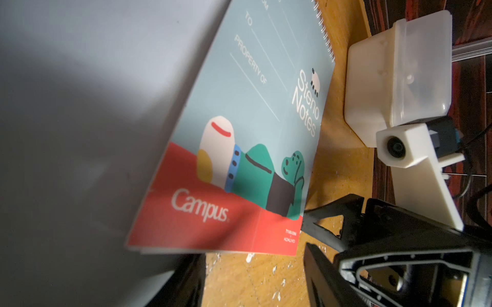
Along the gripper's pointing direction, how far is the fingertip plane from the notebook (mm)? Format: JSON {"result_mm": 14}
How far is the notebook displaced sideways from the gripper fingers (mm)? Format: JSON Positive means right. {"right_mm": -14}
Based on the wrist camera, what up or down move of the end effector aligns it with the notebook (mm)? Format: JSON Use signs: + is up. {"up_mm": 22}
